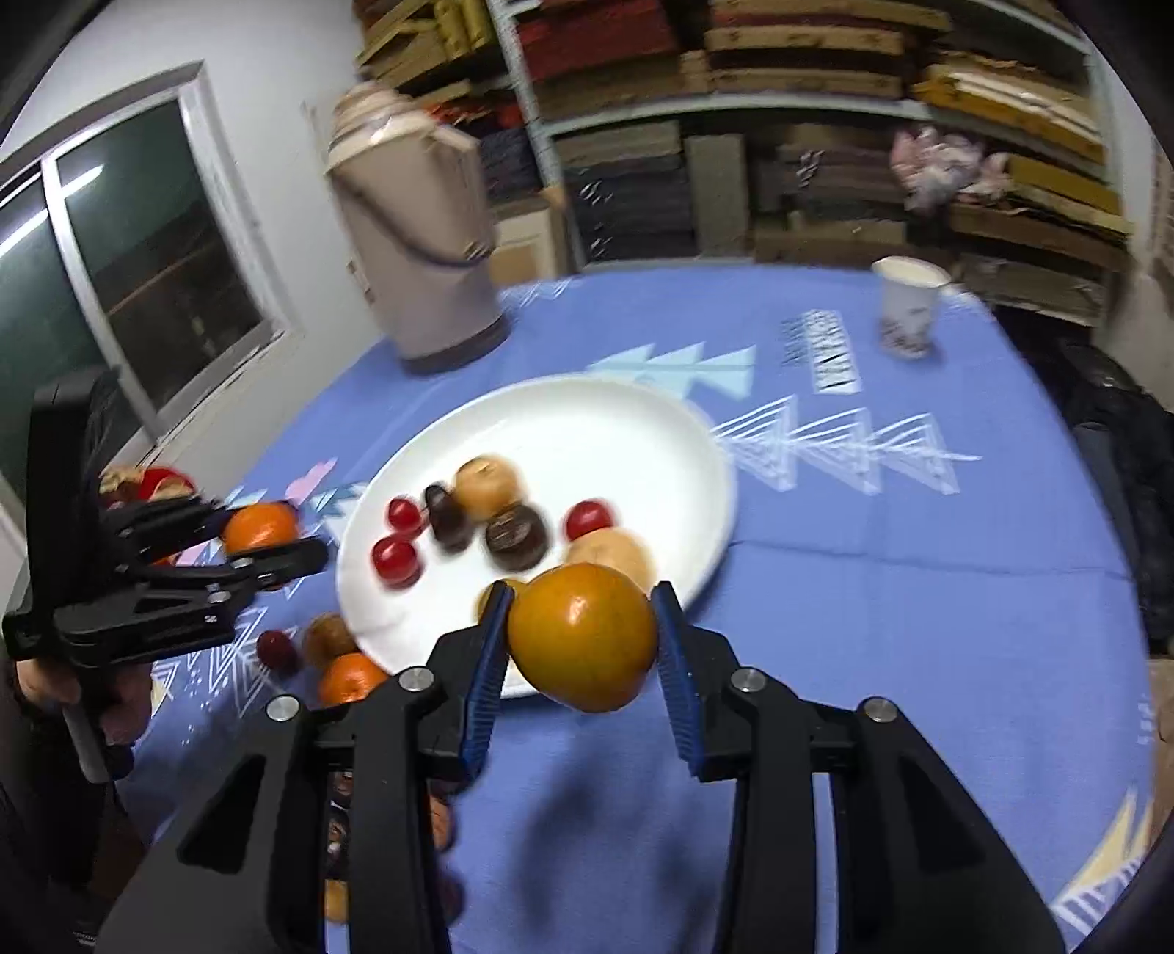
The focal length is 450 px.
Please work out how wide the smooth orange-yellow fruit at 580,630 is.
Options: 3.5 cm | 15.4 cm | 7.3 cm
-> 3.5 cm
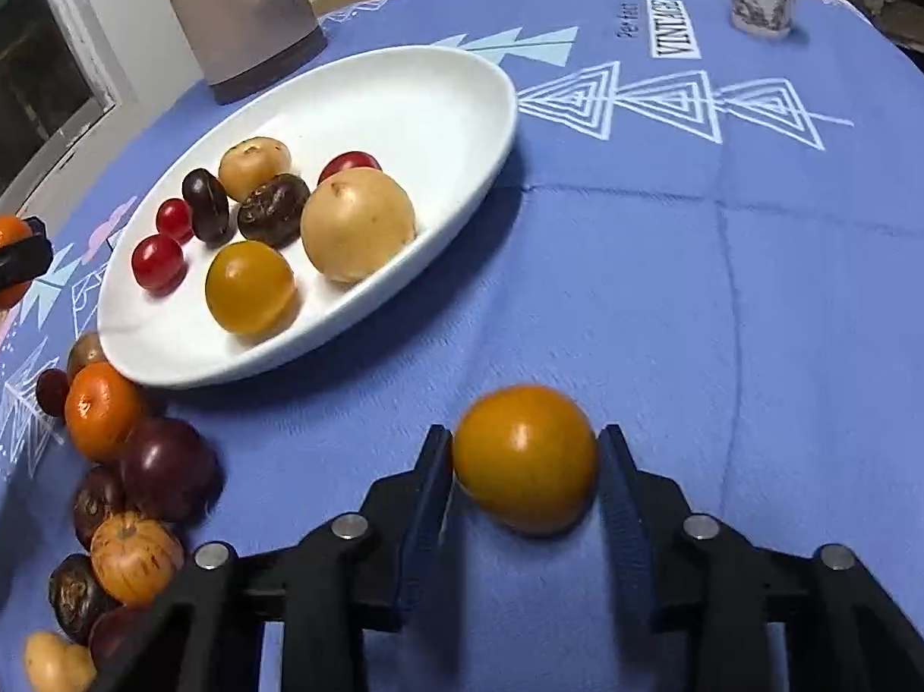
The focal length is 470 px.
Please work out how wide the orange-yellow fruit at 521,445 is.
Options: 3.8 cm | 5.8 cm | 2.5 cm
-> 3.8 cm
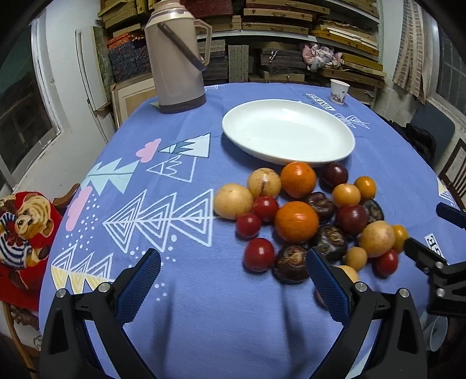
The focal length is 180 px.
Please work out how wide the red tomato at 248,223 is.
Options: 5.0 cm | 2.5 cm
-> 2.5 cm
